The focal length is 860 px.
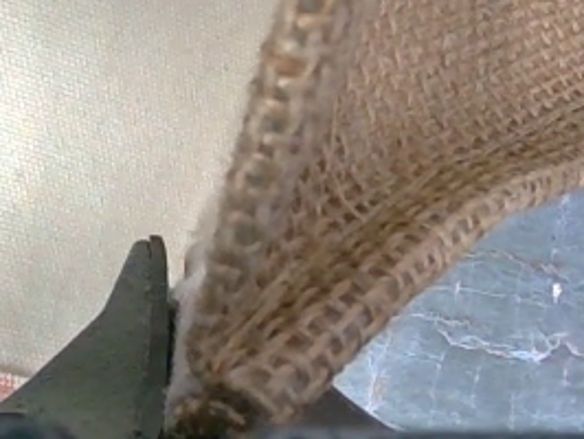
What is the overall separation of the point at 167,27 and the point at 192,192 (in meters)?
0.030

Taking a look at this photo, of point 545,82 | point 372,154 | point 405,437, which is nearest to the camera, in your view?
point 405,437

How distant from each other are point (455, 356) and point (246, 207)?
0.242m

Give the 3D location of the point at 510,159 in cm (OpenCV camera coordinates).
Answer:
(2.6, -0.7, 10.5)

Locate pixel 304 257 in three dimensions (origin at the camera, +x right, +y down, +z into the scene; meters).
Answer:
(0.001, 0.004, 0.085)

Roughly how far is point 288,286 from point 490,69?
0.142ft

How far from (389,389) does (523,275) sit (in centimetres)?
6.1

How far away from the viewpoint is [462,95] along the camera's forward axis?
0.344ft

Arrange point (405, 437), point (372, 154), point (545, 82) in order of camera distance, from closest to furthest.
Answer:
point (405, 437) → point (372, 154) → point (545, 82)

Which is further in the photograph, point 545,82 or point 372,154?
point 545,82

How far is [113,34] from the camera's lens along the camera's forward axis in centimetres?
14.4

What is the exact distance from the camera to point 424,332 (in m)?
0.306

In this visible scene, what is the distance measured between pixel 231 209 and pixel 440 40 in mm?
40

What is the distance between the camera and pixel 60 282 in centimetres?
15.5

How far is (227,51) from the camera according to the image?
0.485ft

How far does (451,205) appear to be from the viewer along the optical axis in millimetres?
96

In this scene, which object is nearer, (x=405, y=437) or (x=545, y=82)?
(x=405, y=437)

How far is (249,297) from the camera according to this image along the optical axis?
83 millimetres

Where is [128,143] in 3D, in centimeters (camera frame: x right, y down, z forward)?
(-2.9, -1.3, 15.0)

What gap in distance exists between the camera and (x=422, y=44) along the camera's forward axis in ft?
0.331

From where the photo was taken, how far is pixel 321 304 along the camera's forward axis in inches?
3.28
